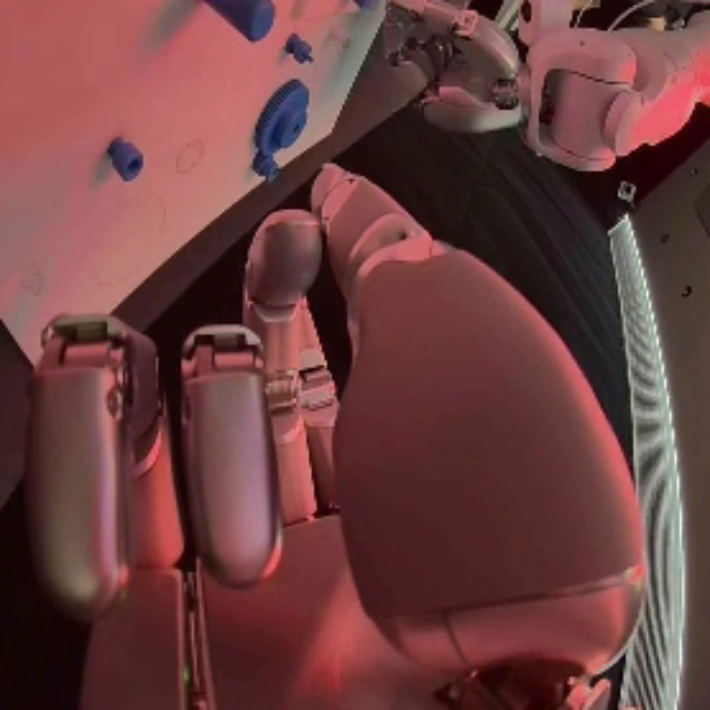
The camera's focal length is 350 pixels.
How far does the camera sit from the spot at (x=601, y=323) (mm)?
1848 mm
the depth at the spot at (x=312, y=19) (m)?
0.207 m
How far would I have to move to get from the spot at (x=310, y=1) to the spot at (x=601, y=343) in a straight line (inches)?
86.0 in
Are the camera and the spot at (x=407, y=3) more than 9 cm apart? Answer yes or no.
yes
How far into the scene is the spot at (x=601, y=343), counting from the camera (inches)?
68.9 in
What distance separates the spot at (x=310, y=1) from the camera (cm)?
18.0 cm
